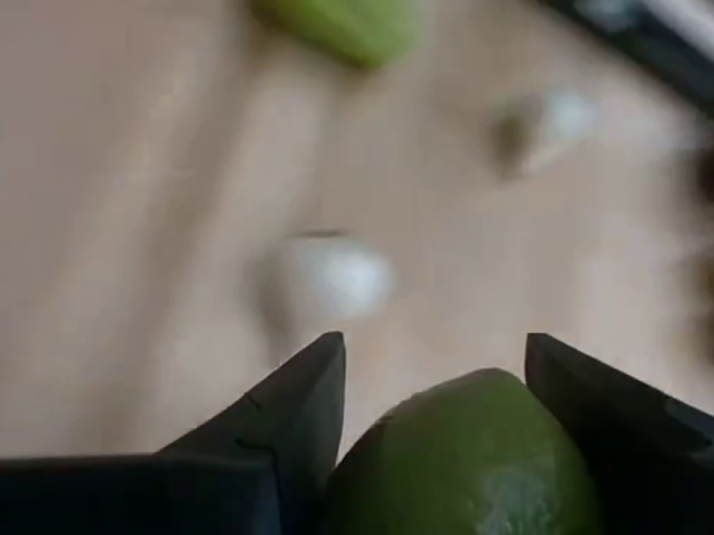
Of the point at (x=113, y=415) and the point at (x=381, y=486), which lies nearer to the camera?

The point at (x=381, y=486).

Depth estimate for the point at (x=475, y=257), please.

29 cm.

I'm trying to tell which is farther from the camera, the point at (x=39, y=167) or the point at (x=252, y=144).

The point at (x=252, y=144).

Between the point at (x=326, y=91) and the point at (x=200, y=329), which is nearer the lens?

The point at (x=200, y=329).

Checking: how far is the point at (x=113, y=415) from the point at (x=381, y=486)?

16 cm.

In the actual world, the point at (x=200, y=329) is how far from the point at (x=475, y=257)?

16 cm.

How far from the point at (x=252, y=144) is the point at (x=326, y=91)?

6 cm.

